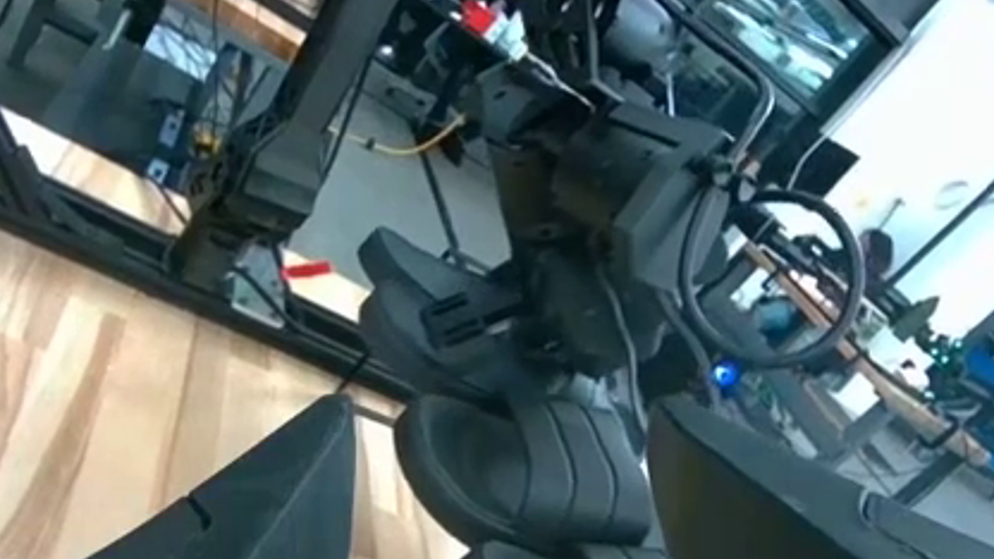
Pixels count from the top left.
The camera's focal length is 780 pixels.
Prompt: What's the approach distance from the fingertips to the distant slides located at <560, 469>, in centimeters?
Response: about 24.9 cm

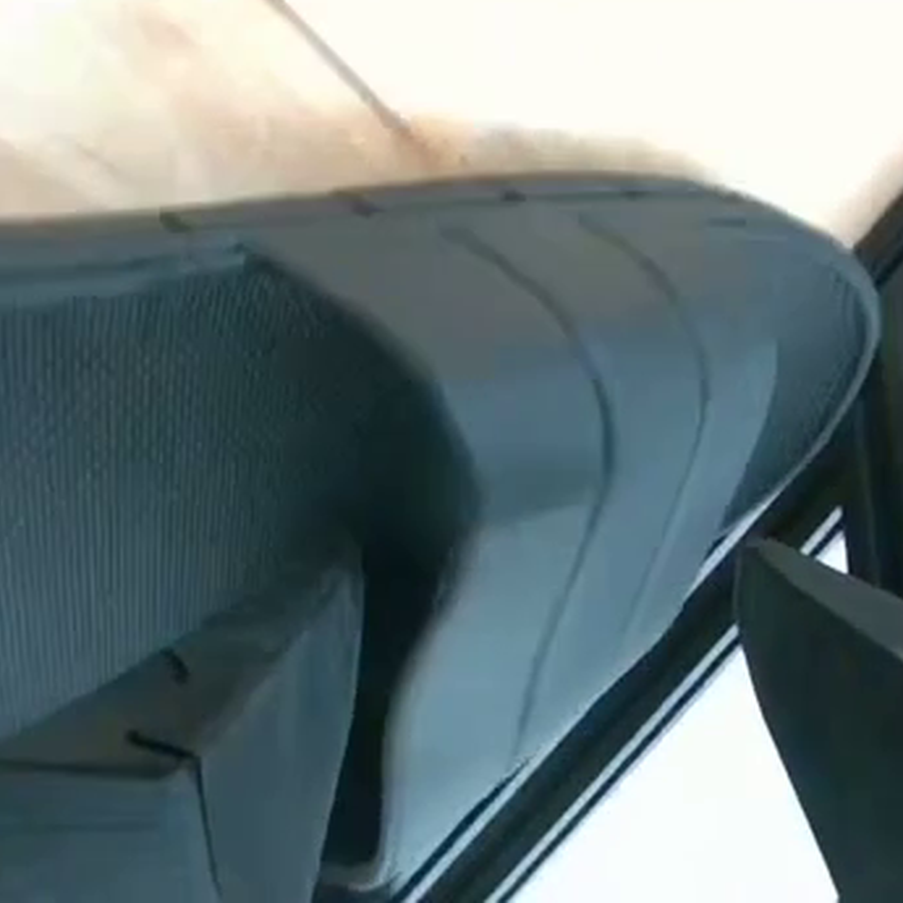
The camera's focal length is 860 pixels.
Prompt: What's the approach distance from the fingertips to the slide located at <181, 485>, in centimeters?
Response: about 1.9 cm

